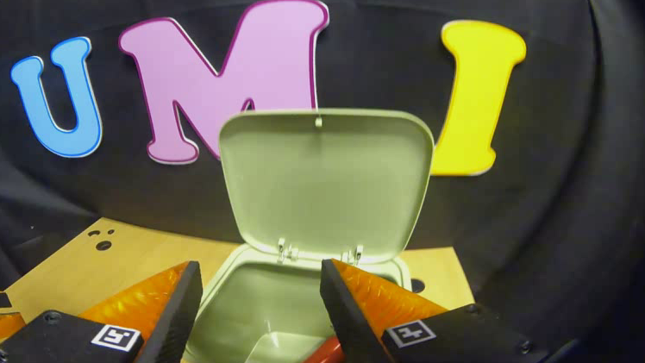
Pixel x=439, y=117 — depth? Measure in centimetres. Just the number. 39.4
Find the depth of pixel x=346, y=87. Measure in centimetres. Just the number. 37.1
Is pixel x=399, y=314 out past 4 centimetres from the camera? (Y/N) Y
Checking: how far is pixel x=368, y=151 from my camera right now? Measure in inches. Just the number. 8.6
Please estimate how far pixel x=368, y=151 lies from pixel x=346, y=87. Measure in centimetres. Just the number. 19.5
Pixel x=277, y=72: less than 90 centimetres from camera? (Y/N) Y
